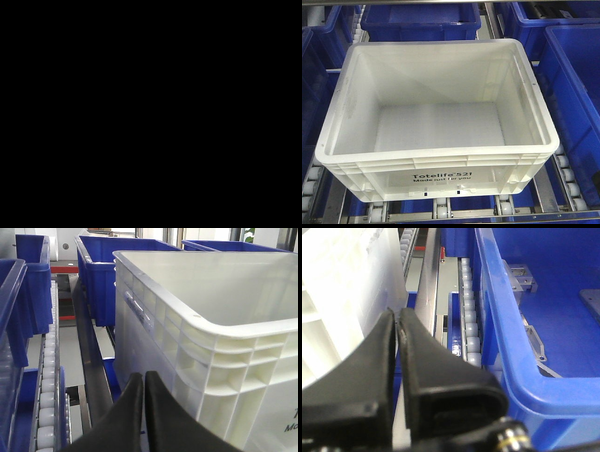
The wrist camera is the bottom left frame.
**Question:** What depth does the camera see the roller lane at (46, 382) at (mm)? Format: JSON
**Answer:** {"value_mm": 423}

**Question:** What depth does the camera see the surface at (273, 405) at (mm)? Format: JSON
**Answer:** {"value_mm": 209}

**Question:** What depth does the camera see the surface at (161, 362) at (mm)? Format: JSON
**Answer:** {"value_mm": 228}

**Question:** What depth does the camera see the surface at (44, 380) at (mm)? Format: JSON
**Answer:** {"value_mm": 426}

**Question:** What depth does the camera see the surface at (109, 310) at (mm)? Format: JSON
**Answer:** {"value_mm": 584}

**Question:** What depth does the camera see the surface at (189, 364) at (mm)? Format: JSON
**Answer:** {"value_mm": 179}

